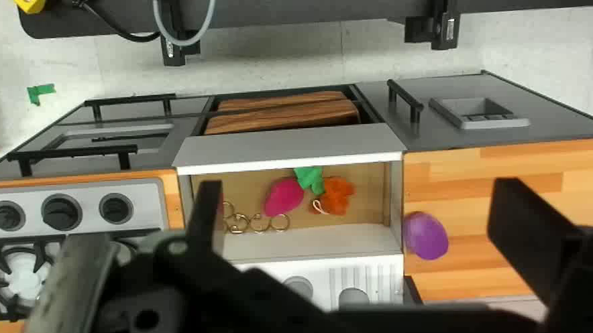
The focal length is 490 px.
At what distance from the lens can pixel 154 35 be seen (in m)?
0.511

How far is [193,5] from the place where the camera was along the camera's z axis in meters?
0.474

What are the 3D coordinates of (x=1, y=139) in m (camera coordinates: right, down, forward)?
(-0.762, -0.069, 1.233)

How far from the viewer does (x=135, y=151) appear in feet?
2.451

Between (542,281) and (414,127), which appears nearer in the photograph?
(542,281)

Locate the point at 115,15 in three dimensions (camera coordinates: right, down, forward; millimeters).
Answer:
(-181, -151, 476)

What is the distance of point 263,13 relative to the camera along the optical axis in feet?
1.583

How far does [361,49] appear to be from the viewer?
46.69 inches

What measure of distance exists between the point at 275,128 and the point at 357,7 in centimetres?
44.6

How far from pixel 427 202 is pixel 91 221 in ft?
1.589

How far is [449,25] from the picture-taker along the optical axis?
1.503 feet

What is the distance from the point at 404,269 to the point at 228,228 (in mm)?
290

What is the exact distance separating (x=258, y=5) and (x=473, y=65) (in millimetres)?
872

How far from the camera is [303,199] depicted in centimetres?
80.7

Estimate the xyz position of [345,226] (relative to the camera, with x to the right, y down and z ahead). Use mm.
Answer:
(81, 100, 835)

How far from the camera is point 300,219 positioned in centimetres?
82.9

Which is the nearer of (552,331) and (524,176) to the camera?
(552,331)

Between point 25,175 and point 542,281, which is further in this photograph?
point 25,175

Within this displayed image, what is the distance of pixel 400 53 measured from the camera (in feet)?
3.917

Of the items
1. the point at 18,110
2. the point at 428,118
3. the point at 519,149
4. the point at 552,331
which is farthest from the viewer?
the point at 18,110

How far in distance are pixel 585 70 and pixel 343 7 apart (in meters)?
0.995

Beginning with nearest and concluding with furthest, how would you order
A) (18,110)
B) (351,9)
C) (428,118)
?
(351,9), (428,118), (18,110)
